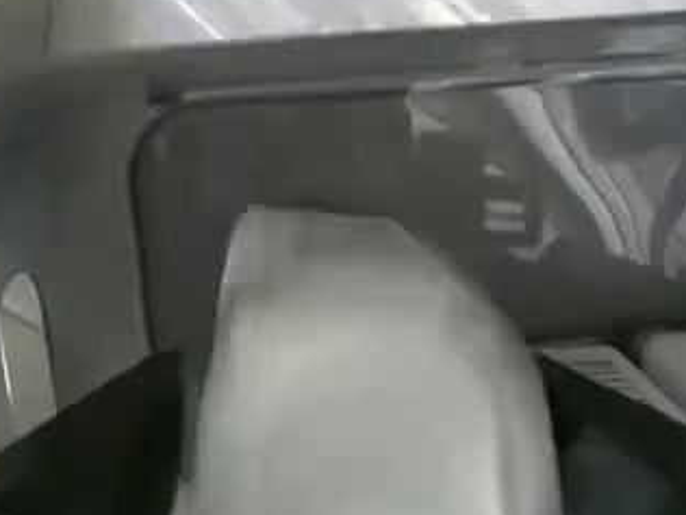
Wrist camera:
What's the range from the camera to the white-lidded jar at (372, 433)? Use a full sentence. The z-distance from the camera to the white-lidded jar at (372, 433) is 8.0 centimetres.
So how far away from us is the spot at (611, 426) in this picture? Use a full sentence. The spot at (611, 426) lies at roughly 8.1 centimetres from the camera.
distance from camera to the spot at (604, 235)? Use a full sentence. From the look of it, the spot at (604, 235) is 19.5 centimetres from the camera.
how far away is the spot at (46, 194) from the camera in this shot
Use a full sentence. Relative to the camera, the spot at (46, 194) sits at a depth of 19.1 centimetres.
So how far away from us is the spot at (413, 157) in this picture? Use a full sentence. The z-distance from the camera to the spot at (413, 157) is 19.0 centimetres.
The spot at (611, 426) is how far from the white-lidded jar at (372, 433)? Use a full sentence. The vector from the white-lidded jar at (372, 433) to the spot at (611, 426) has a length of 2.7 centimetres.
